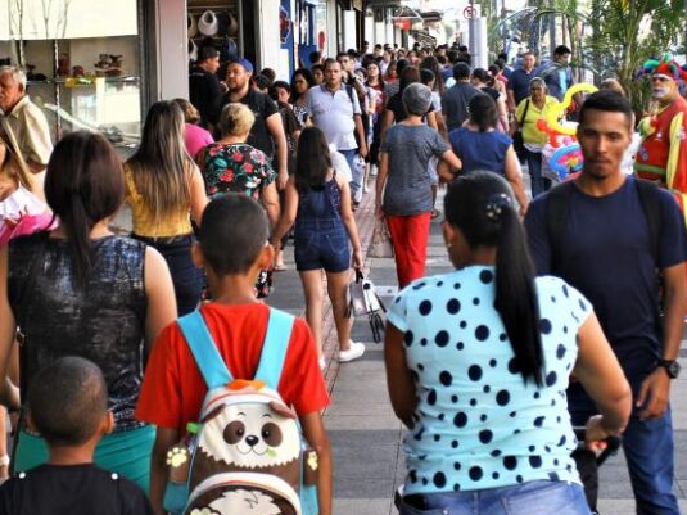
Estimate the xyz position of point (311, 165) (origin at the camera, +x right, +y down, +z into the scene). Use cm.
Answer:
(-20, -58, 987)

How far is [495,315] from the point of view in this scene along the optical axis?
3.66m

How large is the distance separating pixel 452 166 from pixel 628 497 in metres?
4.44

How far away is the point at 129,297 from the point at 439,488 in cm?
105

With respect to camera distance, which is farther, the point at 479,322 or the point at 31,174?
the point at 31,174

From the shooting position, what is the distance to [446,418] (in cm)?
369

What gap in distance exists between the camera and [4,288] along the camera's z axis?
425 centimetres

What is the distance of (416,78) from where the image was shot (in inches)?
733

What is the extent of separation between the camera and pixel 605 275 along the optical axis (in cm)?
507

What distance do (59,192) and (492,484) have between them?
4.68 ft

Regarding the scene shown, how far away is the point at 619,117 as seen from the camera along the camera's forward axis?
5.15 metres

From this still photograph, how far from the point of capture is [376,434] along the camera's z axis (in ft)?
28.1

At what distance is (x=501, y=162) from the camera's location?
12.5 m

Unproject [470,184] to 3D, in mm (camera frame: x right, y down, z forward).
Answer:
(303, -175, 3801)

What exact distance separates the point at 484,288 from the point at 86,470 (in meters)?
1.02

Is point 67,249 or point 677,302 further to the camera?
point 677,302

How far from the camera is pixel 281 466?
12.2 feet

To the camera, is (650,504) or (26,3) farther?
(26,3)

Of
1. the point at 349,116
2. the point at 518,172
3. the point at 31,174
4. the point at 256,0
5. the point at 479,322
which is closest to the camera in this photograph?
the point at 479,322

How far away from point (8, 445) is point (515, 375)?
199 inches

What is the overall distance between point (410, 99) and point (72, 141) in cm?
695

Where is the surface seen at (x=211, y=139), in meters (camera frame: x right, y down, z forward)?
(-0.91, -0.81, 10.81)

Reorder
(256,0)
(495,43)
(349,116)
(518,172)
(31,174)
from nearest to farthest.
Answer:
1. (31,174)
2. (518,172)
3. (349,116)
4. (256,0)
5. (495,43)
